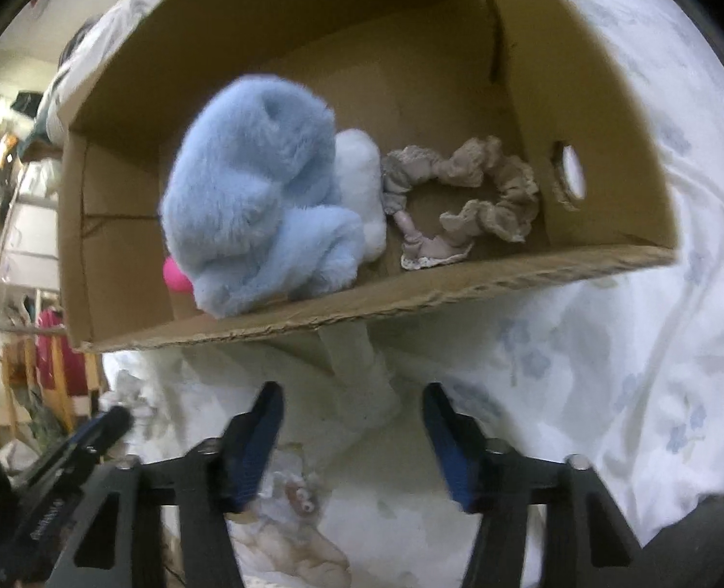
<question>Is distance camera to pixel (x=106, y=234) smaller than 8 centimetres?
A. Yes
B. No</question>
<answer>B</answer>
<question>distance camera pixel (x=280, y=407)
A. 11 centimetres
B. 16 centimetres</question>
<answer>A</answer>
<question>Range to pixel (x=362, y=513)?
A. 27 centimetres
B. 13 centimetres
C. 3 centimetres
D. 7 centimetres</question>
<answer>B</answer>
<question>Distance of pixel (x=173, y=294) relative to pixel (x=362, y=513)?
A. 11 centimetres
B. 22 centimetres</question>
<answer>B</answer>
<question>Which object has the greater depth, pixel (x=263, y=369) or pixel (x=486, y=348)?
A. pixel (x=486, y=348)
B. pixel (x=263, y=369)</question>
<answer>B</answer>
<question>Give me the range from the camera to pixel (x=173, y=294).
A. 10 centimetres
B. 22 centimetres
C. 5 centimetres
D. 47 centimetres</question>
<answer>B</answer>
